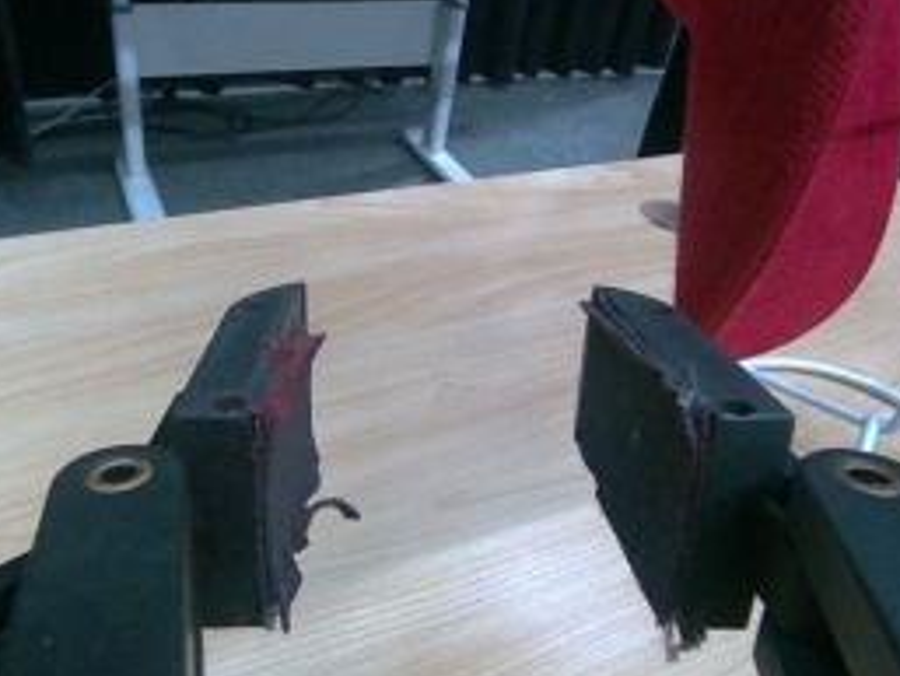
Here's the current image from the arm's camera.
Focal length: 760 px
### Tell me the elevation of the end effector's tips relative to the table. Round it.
The tips are 16 cm up.

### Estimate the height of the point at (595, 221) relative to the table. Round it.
Its height is 0 cm.

